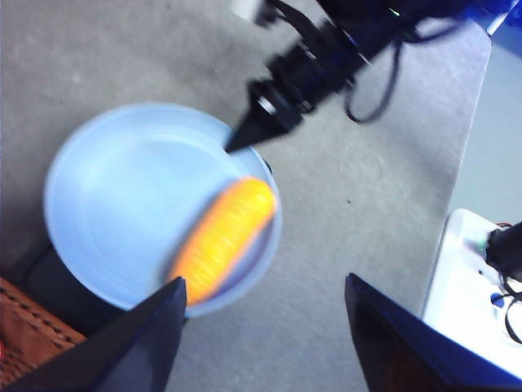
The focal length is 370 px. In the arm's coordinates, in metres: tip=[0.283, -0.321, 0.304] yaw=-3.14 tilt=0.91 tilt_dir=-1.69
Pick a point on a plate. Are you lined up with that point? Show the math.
Plate: at (123, 188)
Going straight down, the gripper lands at: (223, 375)
Offset right in the picture ≈ -0.114 m
Offset up in the picture ≈ 0.164 m
Picture right, in the arm's axes = (cos(yaw), sin(yaw)) = (cos(-3.14), sin(-3.14)) = (-1.000, -0.002)
Picture up, in the arm's axes = (-sin(yaw), cos(yaw)) = (0.002, -1.000)
Move = offset right × picture right + offset up × picture up = -0.114 × (-1.000, -0.002) + 0.164 × (0.002, -1.000) = (0.114, -0.164) m
New position = tip + move = (0.283, -0.321) + (0.114, -0.164) = (0.397, -0.485) m
Distance to move = √(0.114² + (-0.164)²) = 0.200 m
Lined up (within 0.02 m)? 0.200 ≥ 0.02, so no
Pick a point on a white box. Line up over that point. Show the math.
White box: at (473, 286)
Going straight down, the gripper lands at: (223, 375)
Offset right in the picture ≈ 0.303 m
Offset up in the picture ≈ 0.105 m
Picture right, in the arm's axes = (cos(yaw), sin(yaw)) = (cos(-3.14), sin(-3.14)) = (-1.000, -0.002)
Picture up, in the arm's axes = (-sin(yaw), cos(yaw)) = (0.002, -1.000)
Move = offset right × picture right + offset up × picture up = 0.303 × (-1.000, -0.002) + 0.105 × (0.002, -1.000) = (-0.303, -0.106) m
New position = tip + move = (0.283, -0.321) + (-0.303, -0.106) = (-0.020, -0.427) m
Distance to move = √((-0.303)² + (-0.106)²) = 0.321 m
Already lined up (within 0.02 m)? 0.321 ≥ 0.02, so no
